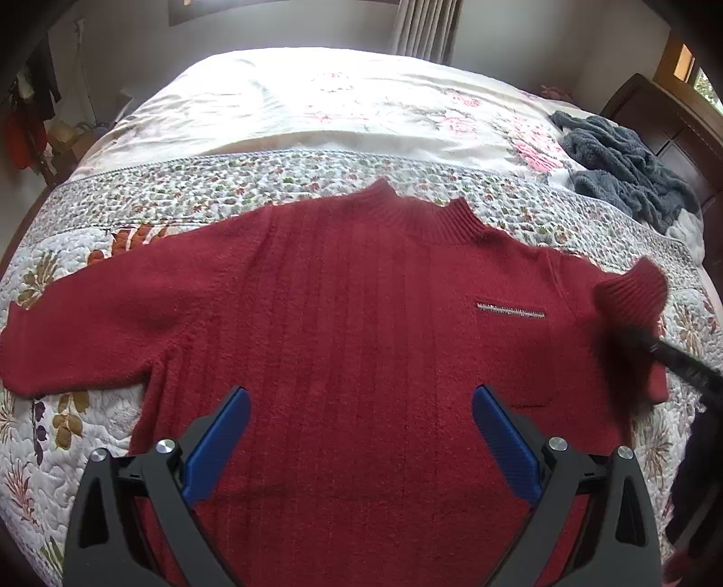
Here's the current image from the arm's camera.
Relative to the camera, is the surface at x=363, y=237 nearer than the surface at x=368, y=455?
no
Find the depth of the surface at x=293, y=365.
191 mm
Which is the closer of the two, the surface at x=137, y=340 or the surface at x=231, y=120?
the surface at x=137, y=340
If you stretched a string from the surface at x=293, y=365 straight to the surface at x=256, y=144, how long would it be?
358 mm
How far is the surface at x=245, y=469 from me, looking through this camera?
151 mm
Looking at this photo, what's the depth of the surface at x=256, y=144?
357 mm
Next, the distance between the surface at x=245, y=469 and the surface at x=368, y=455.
84 mm
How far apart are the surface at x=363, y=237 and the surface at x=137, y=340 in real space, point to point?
236 mm
